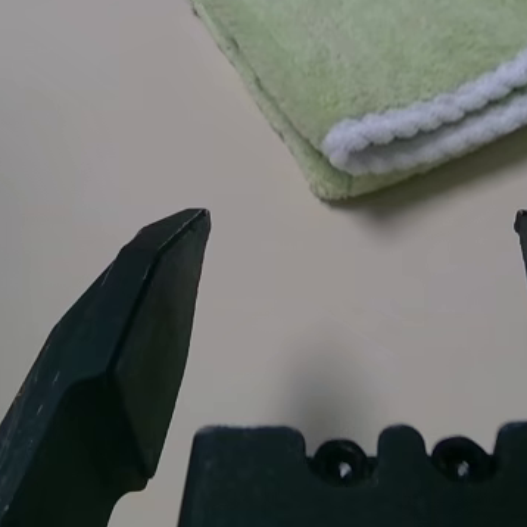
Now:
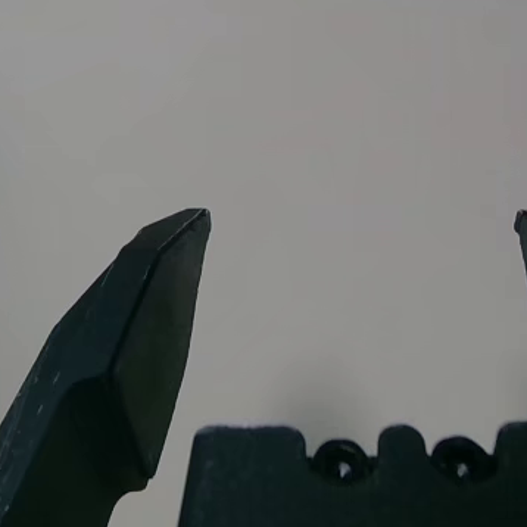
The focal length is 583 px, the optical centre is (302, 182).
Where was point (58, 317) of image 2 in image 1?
[87, 264]
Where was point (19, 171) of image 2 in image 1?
[50, 133]
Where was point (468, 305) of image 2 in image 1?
[504, 231]
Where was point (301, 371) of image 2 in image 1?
[328, 303]
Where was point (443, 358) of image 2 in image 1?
[478, 284]
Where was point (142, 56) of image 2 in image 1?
[165, 18]
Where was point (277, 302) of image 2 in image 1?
[303, 238]
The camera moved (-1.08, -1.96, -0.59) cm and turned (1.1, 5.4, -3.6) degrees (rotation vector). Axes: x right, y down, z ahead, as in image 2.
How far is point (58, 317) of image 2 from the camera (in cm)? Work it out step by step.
Match in image 1: (87, 264)
Lens distortion: small
Corrected for the turn = (87, 264) rotated by (-1.1, -5.4, 3.6) degrees = (16, 263)
Disparity in y = 263 − 317 = -54 px
Pixels from centre = 263 − 182 = 81 px
Depth = (focal length × move down − pixels from centre × move ahead) / disparity = (583 × (-1.96) − 81 × (-0.59)) / (-54) = (-1142.68 − (-47.79)) / (-54) = -1094.89 / (-54) = 20.3 cm
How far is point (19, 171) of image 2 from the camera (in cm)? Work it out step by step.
Match in image 1: (50, 133)
Lens distortion: small
Corrected for the turn = (50, 133) rotated by (-1.1, -5.4, 3.6) degrees = (-14, 124)
Disparity in y = 124 − 171 = -47 px
Pixels from centre = 124 − 182 = -58 px
Depth = (focal length × move down − pixels from centre × move ahead) / disparity = (583 × (-1.96) − (-58) × (-0.59)) / (-47) = (-1142.68 − 34.22) / (-47) = -1176.9 / (-47) = 25.0 cm
